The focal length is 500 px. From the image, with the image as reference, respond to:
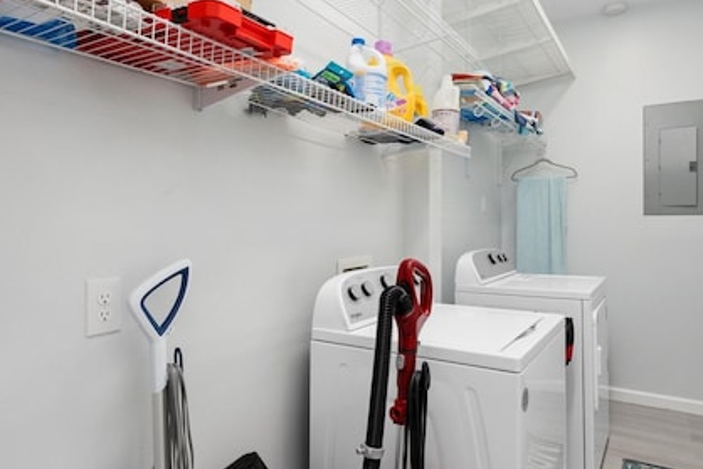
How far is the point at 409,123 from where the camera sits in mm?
1698

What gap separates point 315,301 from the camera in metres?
1.75

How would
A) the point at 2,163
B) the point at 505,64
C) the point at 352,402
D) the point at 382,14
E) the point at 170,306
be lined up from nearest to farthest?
1. the point at 2,163
2. the point at 170,306
3. the point at 352,402
4. the point at 382,14
5. the point at 505,64

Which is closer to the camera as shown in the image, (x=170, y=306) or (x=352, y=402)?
(x=170, y=306)

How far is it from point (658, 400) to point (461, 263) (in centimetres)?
214

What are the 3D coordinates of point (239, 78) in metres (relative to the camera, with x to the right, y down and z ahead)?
(-0.28, -0.39, 1.23)

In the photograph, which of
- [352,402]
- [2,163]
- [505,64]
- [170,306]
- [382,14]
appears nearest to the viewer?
[2,163]

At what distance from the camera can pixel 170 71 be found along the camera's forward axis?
1200 mm

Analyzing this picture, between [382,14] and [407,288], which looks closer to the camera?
[407,288]

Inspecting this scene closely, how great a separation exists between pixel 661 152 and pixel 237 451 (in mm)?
3406

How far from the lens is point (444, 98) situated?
2091 millimetres

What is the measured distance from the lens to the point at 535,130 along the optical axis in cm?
324

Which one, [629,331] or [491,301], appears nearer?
[491,301]

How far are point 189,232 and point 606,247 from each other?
10.7 feet

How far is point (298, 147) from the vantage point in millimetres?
1710

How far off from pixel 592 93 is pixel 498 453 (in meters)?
3.21

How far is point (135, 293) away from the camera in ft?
3.43

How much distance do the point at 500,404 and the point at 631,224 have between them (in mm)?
2830

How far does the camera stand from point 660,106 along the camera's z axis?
11.4 feet

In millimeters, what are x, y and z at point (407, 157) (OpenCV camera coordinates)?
(269, -370, 2379)

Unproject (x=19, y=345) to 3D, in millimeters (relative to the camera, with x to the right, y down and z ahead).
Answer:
(-647, 216, 983)

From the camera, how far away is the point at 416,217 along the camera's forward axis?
2384 millimetres

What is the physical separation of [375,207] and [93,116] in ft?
4.17
